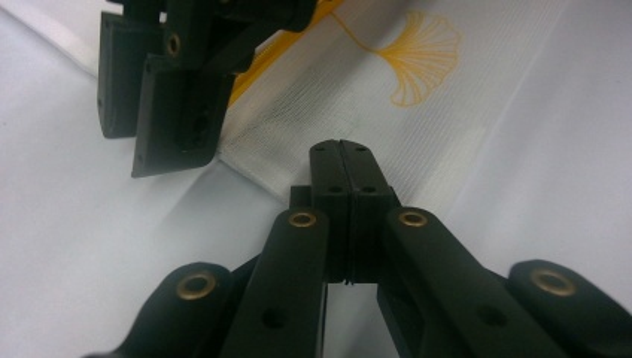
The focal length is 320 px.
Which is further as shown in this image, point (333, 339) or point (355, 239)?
point (333, 339)

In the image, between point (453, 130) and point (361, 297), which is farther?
point (453, 130)

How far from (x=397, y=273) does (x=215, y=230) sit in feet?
0.23

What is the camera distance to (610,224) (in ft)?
0.33

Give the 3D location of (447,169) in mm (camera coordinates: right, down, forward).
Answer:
(47, -4, 114)

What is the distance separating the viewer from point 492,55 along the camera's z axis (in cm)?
13.8

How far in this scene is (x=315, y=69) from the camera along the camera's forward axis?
0.14 m

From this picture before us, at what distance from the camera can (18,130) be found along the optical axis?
0.14 metres

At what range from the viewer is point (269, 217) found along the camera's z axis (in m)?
0.11

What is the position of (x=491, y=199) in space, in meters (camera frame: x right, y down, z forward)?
(0.059, 0.007, 0.108)

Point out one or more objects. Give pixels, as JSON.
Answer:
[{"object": "mesh bag", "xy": [418, 112]}]

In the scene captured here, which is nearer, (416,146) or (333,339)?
(333,339)

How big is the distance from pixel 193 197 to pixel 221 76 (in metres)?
0.05

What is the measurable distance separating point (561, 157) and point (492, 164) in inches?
0.97

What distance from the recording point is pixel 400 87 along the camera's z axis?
0.13 metres

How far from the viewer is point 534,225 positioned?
0.338 ft

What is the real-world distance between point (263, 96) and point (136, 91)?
4.9 centimetres

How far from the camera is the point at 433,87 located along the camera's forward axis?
13.2cm
